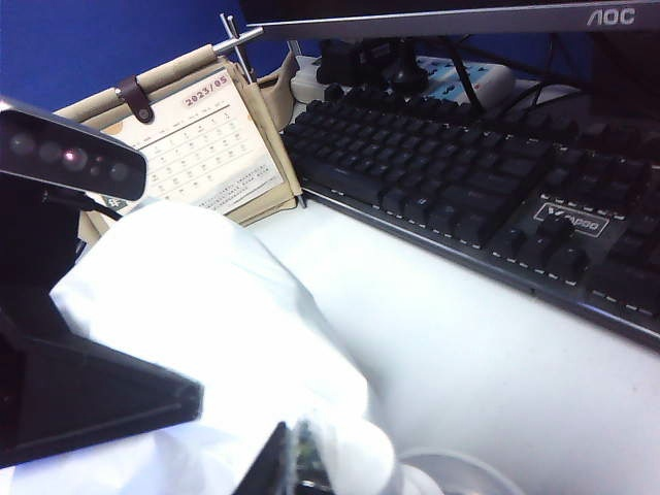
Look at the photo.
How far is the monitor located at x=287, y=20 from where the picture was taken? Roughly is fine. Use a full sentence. The estimated depth of the monitor located at x=287, y=20 from the camera is 40 cm.
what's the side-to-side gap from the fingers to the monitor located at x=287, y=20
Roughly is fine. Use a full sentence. The side-to-side move that centers the gripper on the monitor located at x=287, y=20 is 4 cm left.
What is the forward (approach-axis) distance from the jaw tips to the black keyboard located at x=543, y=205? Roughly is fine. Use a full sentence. Ignoring sideways offset, the black keyboard located at x=543, y=205 is ahead of the fingertips along the approach axis by 22 cm.
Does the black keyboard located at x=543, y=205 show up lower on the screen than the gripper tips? No.
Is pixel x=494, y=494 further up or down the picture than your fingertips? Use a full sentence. Pixel x=494, y=494 is further down in the picture.
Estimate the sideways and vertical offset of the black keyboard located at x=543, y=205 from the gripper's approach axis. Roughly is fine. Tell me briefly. You'd move 14 cm right and 6 cm down.
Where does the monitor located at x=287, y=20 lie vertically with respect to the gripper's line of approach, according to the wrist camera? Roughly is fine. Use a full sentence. In the gripper frame, the monitor located at x=287, y=20's up/down displacement from the approach line is 4 cm up.
